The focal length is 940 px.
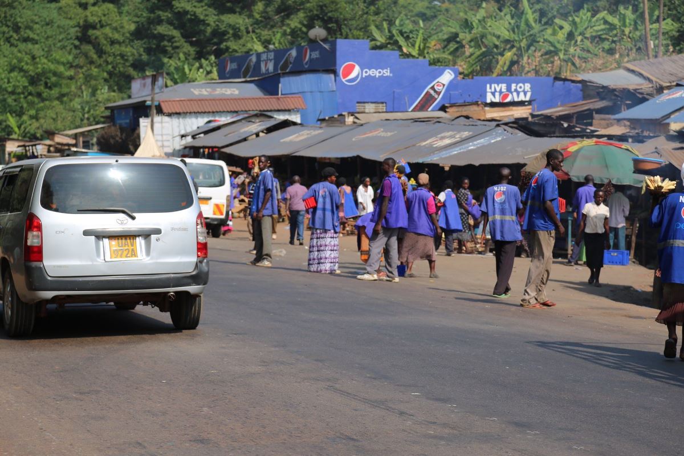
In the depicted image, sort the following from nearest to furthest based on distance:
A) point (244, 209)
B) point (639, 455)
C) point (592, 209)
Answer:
point (639, 455) → point (592, 209) → point (244, 209)

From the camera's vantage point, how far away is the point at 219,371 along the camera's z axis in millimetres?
7227

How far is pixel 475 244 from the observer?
855 inches

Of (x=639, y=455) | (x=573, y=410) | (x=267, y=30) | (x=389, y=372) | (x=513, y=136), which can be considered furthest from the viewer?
(x=267, y=30)

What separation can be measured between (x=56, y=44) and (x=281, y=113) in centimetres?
2914

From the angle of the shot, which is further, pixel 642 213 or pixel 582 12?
pixel 582 12

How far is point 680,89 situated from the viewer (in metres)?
24.9

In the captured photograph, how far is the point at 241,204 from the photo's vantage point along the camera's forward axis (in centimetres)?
3406

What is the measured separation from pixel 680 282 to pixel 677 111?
16685mm

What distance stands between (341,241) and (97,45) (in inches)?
2185

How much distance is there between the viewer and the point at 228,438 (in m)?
5.35

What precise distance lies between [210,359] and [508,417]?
2.79 m

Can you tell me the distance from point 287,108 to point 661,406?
132 ft

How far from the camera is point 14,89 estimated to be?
63500 millimetres

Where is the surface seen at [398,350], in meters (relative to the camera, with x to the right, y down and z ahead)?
(0.51, 1.10, 8.43)

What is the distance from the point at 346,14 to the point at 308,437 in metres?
56.7

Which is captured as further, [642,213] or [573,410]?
[642,213]

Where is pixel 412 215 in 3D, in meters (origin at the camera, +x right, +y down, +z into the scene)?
(1.15, -0.20, 15.23)

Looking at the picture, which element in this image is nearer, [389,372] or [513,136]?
[389,372]

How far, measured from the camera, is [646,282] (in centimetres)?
1662

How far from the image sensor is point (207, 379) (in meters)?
6.92

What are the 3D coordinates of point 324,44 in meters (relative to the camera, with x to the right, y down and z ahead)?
(-0.84, -8.83, 45.28)

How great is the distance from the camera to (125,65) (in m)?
73.9
